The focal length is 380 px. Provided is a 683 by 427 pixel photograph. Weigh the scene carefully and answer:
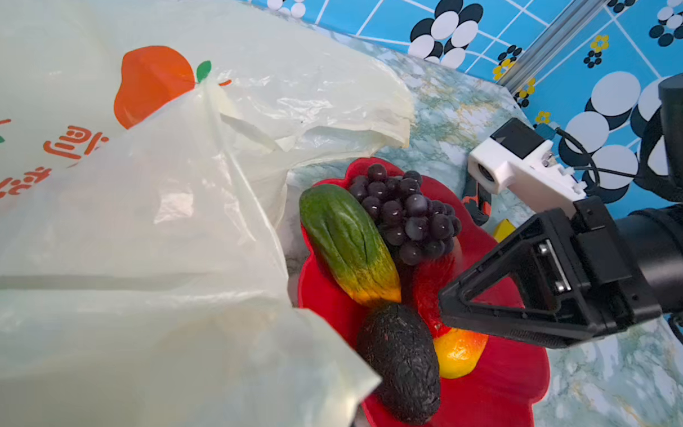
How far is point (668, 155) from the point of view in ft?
0.78

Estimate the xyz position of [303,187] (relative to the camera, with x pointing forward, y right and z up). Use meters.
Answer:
(0.387, -0.039, 0.027)

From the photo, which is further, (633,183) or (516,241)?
(633,183)

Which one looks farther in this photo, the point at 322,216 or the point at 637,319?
the point at 322,216

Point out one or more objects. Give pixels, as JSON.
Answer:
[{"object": "plastic bag", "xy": [45, 214]}]

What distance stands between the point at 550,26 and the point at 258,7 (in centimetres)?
60.6

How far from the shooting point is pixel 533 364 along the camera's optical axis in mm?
354

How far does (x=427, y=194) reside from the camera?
1.361ft

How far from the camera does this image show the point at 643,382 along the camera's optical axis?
51.2 cm

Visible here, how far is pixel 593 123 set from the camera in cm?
75.5

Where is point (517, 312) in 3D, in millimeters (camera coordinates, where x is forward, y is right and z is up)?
(235, 102, -53)

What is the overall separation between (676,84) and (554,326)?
0.15 metres

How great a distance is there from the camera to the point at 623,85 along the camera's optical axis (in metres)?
0.71

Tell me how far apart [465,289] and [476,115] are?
0.52 meters

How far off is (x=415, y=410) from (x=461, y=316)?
0.08 m

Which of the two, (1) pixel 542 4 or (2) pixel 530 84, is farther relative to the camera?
(2) pixel 530 84

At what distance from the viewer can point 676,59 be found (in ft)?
2.13

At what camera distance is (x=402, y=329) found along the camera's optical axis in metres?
0.30
